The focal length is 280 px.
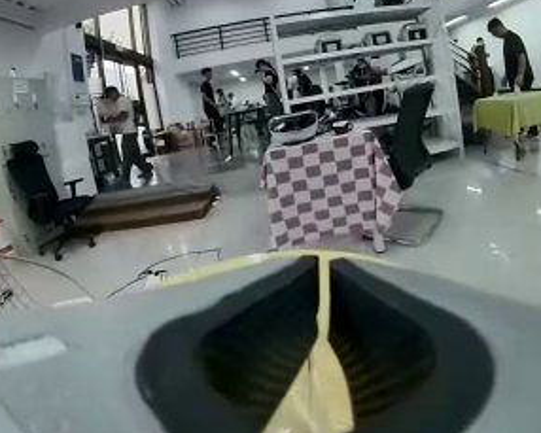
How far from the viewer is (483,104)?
8.340 ft

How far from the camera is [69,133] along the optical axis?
3544mm

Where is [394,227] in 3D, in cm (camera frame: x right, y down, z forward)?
(87.6, 11.5, 198.6)

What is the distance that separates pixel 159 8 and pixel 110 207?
3329 millimetres

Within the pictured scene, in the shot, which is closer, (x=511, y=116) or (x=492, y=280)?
(x=492, y=280)

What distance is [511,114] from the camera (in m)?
2.14

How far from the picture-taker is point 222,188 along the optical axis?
398.6 centimetres

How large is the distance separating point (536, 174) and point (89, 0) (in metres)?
5.72

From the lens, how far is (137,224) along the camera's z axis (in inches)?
132.41

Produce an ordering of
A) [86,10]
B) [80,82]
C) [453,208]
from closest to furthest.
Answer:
[453,208]
[86,10]
[80,82]

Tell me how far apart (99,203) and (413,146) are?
3.70m

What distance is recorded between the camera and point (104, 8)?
2.99 metres

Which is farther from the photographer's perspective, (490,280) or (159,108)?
(159,108)

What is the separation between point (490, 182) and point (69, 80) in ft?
19.20

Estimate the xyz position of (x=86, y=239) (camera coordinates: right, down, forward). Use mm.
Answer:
(-2118, 364, 3232)

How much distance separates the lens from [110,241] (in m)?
3.10

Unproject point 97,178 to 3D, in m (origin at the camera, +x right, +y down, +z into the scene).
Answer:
(-2.865, -0.471, 4.528)

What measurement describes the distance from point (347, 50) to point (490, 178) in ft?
6.74

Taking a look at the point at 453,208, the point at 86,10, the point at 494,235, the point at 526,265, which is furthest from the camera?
the point at 86,10

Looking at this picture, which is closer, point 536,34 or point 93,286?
point 93,286

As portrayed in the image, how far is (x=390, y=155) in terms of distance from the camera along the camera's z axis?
1539 millimetres

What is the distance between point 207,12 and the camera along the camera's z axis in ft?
12.99

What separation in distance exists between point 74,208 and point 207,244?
5.190 ft
